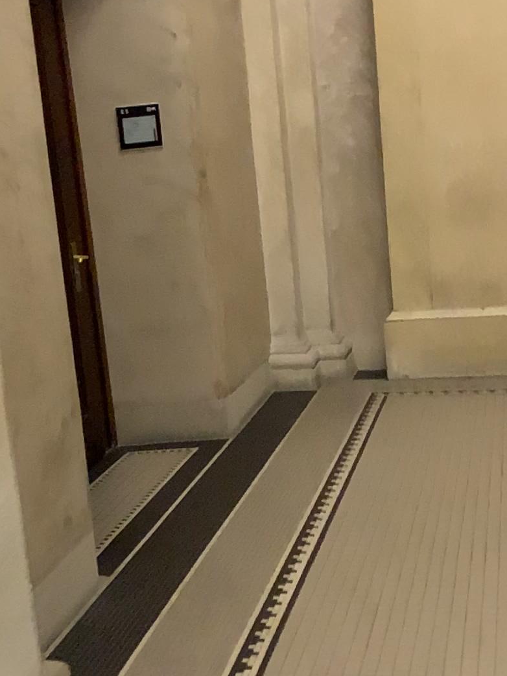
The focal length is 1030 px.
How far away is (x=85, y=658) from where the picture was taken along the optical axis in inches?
120

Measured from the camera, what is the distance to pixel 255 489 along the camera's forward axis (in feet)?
14.6

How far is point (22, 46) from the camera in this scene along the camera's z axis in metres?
3.27

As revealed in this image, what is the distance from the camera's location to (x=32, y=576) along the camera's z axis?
3066mm

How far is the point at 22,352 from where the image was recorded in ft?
10.2

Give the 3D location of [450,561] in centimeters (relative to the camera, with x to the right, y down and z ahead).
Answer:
(66, 76, 355)

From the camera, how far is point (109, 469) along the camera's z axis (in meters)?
4.80

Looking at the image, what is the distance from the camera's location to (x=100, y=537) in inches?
155

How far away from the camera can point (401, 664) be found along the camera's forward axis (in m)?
2.91

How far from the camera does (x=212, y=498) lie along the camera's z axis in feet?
14.3
